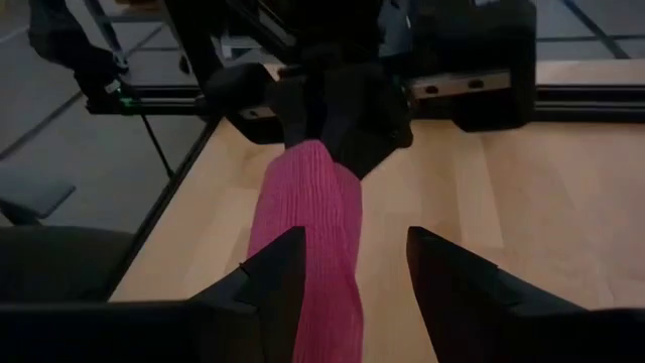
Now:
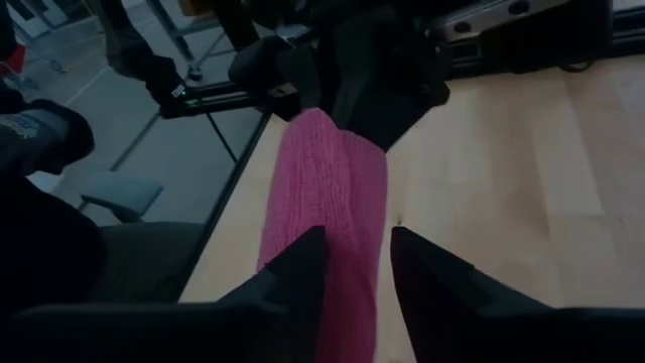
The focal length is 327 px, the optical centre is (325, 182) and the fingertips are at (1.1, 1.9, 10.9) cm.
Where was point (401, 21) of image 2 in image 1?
[385, 77]
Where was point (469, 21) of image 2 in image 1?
[437, 87]
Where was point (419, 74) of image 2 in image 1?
[392, 122]
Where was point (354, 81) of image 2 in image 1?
[341, 121]
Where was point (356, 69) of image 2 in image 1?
[344, 111]
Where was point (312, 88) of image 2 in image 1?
[299, 120]
